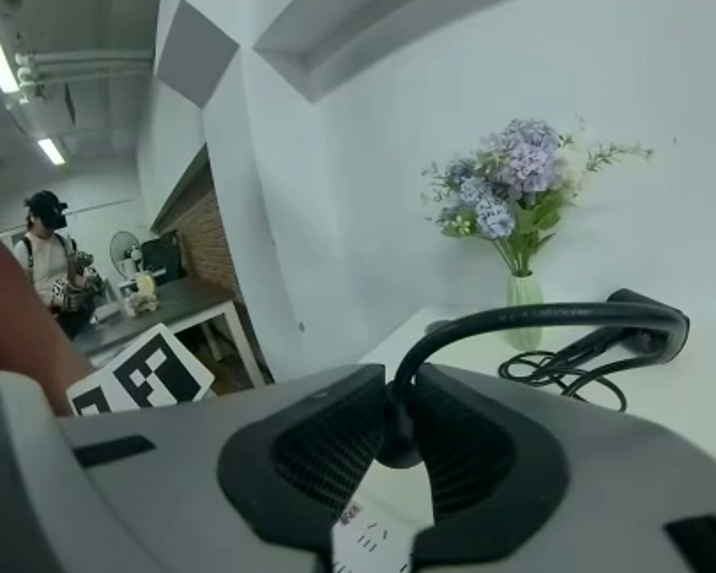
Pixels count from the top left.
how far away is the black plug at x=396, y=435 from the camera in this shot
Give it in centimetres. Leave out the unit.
11
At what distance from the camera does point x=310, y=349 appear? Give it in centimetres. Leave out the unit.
76
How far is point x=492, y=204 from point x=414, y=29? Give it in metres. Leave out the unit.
0.47
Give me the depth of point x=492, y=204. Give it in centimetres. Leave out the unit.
25
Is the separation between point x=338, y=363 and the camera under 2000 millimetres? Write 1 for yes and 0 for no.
1
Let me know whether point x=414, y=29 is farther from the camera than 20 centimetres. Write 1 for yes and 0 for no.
1
